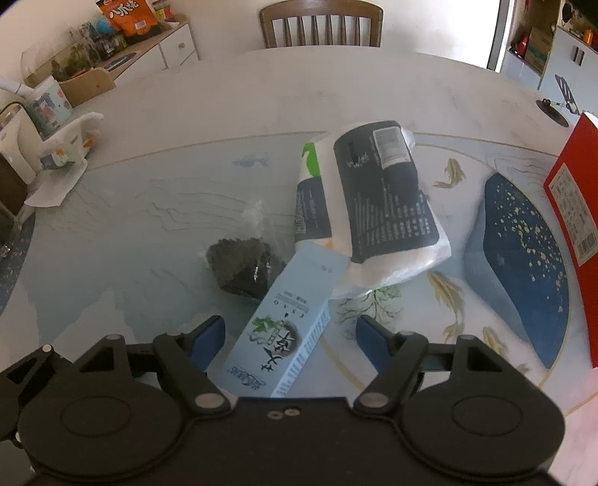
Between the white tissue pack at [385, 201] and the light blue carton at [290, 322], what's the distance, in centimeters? 8 centimeters
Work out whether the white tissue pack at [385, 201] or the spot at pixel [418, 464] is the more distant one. the white tissue pack at [385, 201]
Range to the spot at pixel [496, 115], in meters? 0.28 meters
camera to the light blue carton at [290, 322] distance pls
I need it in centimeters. 14 centimeters
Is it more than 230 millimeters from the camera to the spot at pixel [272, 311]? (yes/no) no
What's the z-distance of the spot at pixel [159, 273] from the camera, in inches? 8 inches
